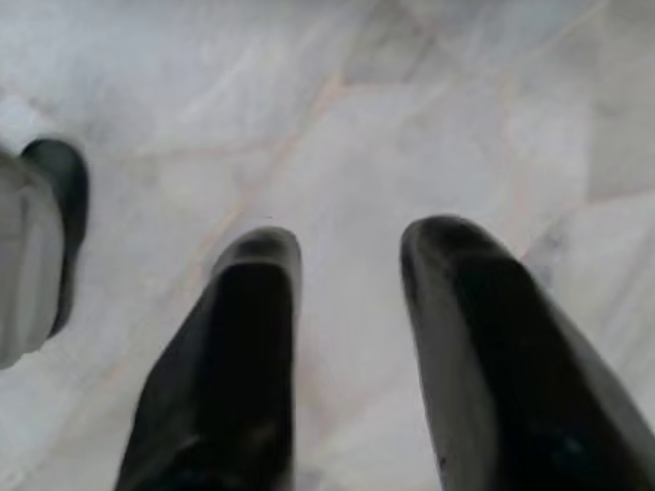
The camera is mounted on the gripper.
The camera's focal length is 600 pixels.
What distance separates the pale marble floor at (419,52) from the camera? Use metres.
Estimated at 0.616 metres.
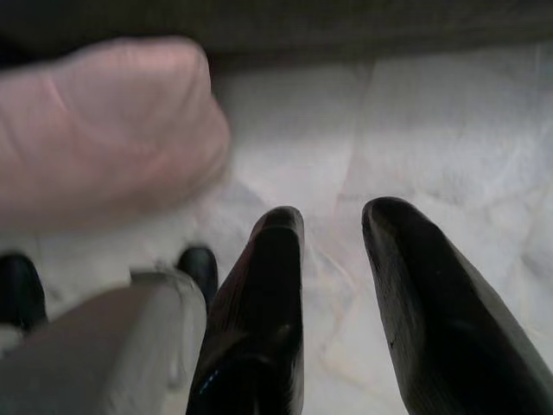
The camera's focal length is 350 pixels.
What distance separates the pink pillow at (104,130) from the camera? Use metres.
Estimated at 0.342 metres.
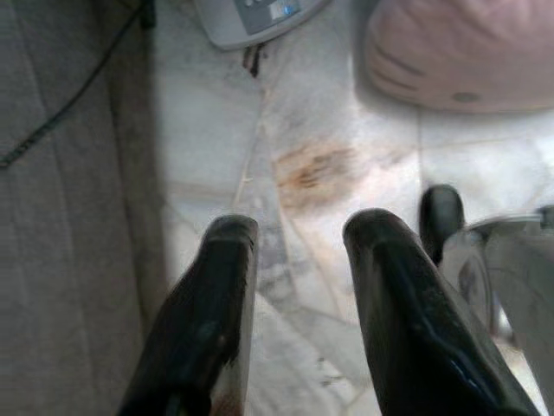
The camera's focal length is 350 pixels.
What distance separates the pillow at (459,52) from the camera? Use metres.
Estimated at 0.367 metres.
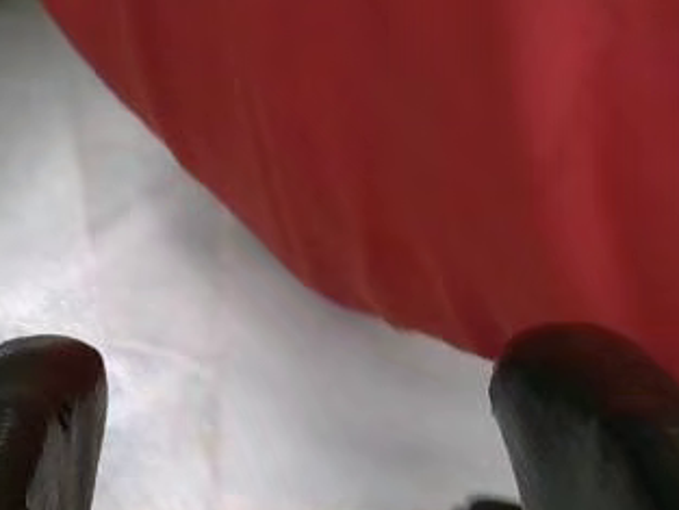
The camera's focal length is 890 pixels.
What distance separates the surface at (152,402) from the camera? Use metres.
Estimated at 0.713 metres.
